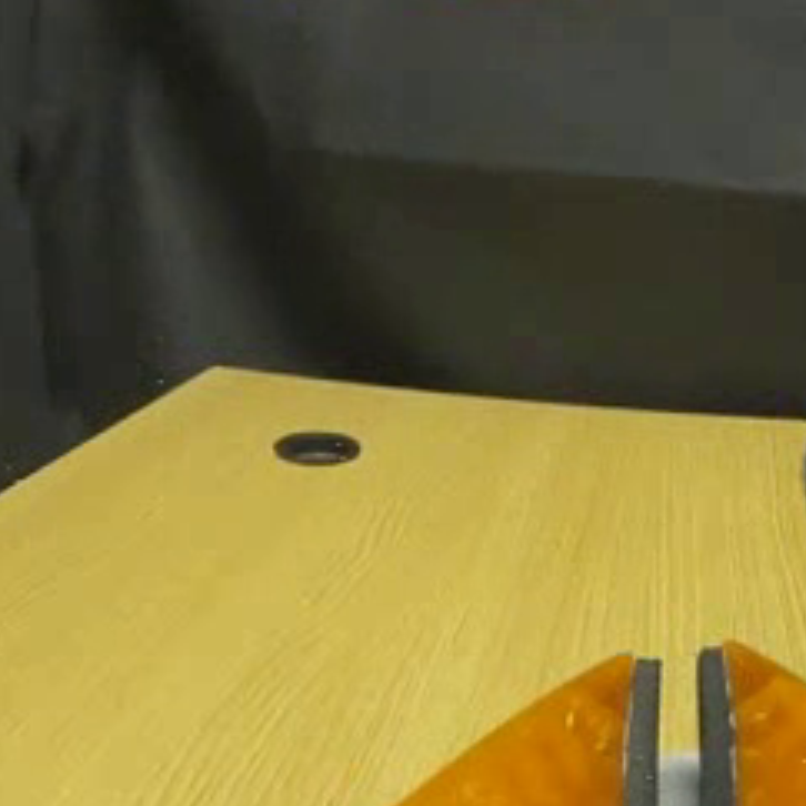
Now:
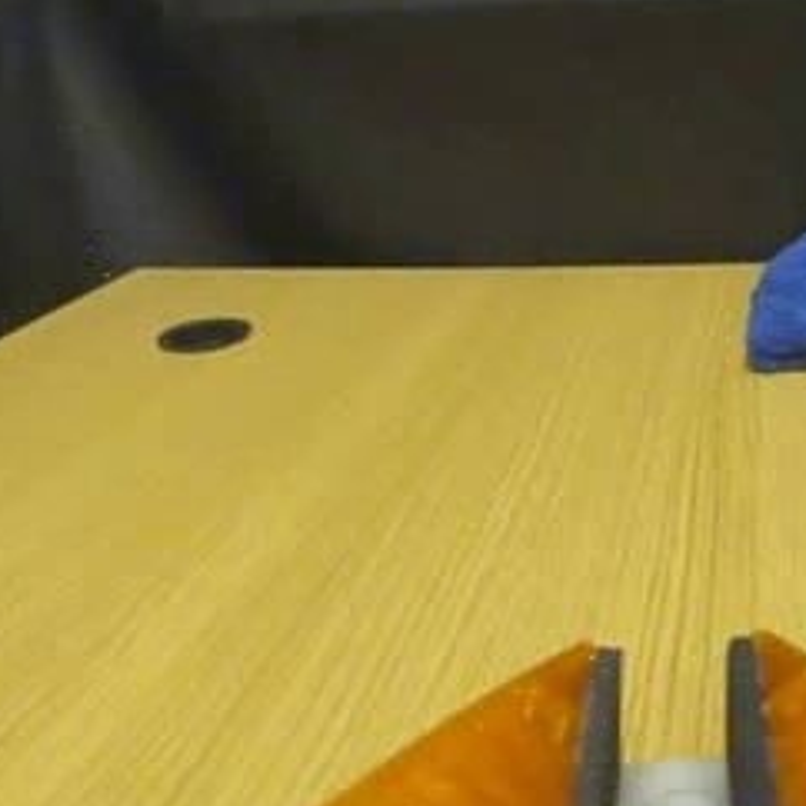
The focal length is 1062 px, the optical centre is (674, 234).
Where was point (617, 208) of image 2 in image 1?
[672, 362]
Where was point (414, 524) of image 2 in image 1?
[586, 646]
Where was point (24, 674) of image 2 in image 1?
[306, 772]
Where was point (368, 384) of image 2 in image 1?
[489, 515]
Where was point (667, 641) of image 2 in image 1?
out of view
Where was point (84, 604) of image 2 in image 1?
[331, 710]
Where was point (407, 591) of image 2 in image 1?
hidden
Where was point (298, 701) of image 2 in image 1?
hidden
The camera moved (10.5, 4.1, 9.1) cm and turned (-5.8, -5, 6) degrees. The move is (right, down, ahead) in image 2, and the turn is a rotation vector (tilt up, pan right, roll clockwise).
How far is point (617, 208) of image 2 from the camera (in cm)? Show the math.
Match in image 1: (672, 362)
Lens distortion: too large to triangulate
Depth ≈ 65.6 cm
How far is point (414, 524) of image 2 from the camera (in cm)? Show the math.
Match in image 1: (586, 646)
Lens distortion: too large to triangulate
Depth ≈ 33.6 cm
